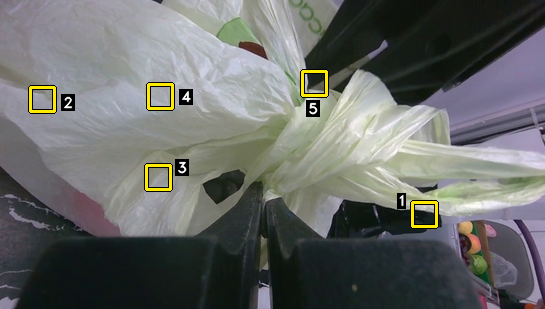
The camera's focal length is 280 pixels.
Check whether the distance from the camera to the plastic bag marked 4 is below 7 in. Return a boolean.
true
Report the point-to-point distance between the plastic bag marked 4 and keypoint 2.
around 2.4 in
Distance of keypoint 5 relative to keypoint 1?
around 11.2 in
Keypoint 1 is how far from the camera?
around 13.9 in
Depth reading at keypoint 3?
around 5.8 in
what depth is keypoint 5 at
around 6.3 in
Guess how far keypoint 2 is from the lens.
around 5.1 in
